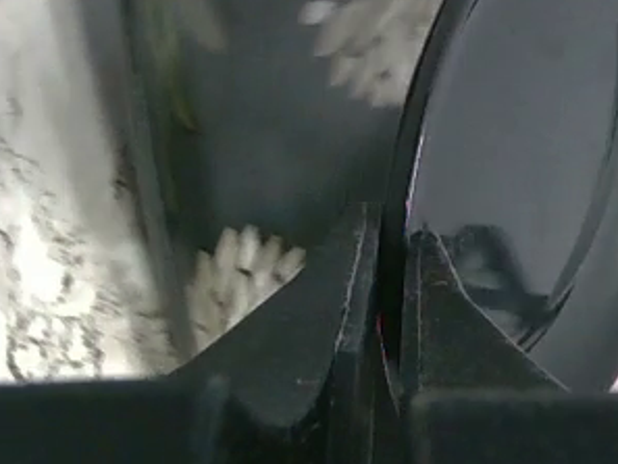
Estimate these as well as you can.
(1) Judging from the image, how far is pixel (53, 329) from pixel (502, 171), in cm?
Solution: 12.5 cm
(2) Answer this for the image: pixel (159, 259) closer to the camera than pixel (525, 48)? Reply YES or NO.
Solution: NO
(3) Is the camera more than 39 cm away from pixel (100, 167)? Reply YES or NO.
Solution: NO
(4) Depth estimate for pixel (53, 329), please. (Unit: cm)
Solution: 22.7 cm
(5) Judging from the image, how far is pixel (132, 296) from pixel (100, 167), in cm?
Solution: 4.7 cm
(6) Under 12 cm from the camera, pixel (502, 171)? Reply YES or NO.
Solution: NO
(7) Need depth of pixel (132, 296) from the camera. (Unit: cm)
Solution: 24.4 cm
